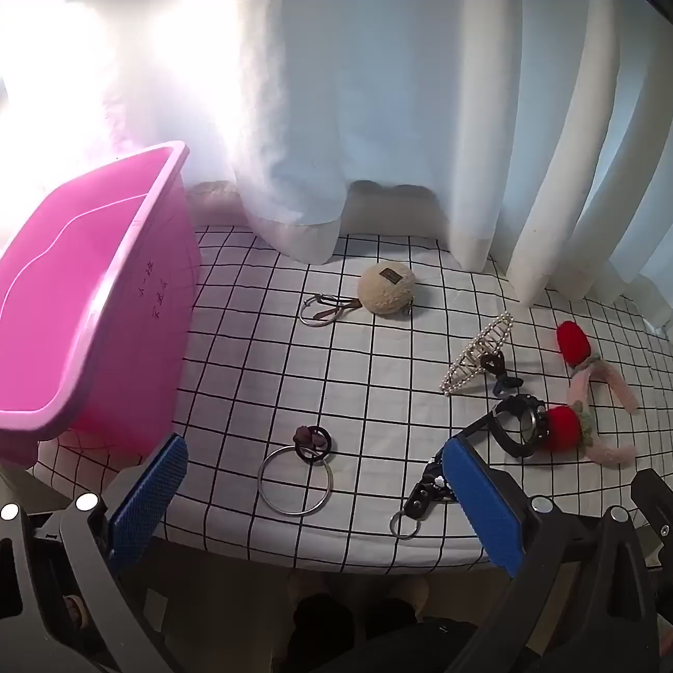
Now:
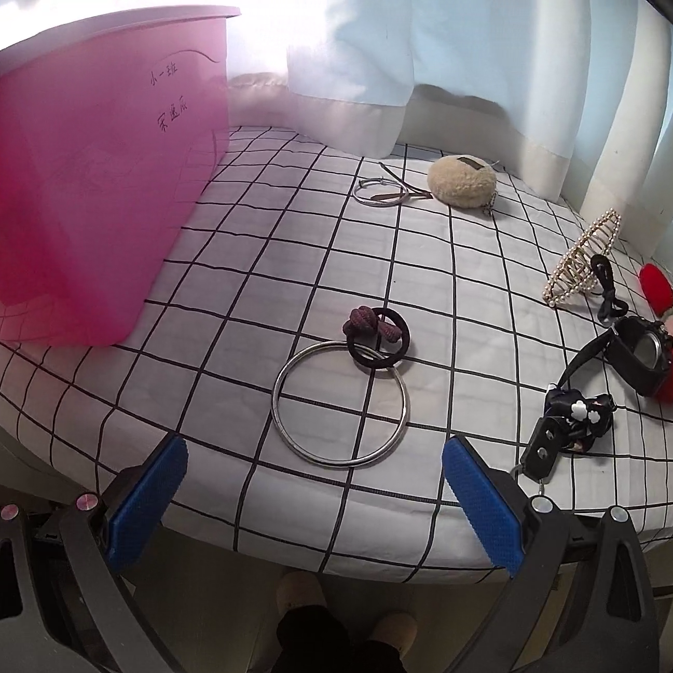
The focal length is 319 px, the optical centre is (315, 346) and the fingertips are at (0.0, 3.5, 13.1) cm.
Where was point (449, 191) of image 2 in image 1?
[372, 306]
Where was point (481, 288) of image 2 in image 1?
[388, 392]
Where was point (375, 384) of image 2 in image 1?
[313, 469]
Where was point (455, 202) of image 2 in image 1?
[378, 312]
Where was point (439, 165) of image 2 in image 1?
[365, 282]
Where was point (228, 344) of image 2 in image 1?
[229, 452]
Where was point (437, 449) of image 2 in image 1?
[350, 503]
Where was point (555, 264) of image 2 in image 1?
[456, 356]
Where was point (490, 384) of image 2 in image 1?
[385, 463]
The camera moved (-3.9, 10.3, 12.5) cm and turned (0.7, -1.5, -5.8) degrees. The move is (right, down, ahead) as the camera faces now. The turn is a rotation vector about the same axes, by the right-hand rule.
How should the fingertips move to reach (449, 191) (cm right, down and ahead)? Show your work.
In image 1: (372, 306)
Lens distortion: too large to triangulate
Depth by eye ≈ 24.3 cm
Right of the camera ≈ 12.0 cm
Down from the camera ≈ -14.0 cm
Offset = (right, down, depth) - fingertips = (12.0, -14.0, 24.3) - (0.0, 3.5, 13.1) = (12.0, -17.5, 11.2) cm
Would the fingertips close on that exact spot? no
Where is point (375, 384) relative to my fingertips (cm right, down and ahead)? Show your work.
In image 1: (313, 469)
Lens distortion: too large to triangulate
Depth by eye ≈ 17.0 cm
Right of the camera = (x - centre x) × depth / focal length = (375 - 315) × 17.0 / 319 = 3.2 cm
Down from the camera = (y - centre y) × depth / focal length = (384 - 346) × 17.0 / 319 = 2.0 cm
Offset = (right, down, depth) - fingertips = (3.2, 2.0, 17.0) - (0.0, 3.5, 13.1) = (3.2, -1.5, 3.9) cm
Would the fingertips close on that exact spot? no
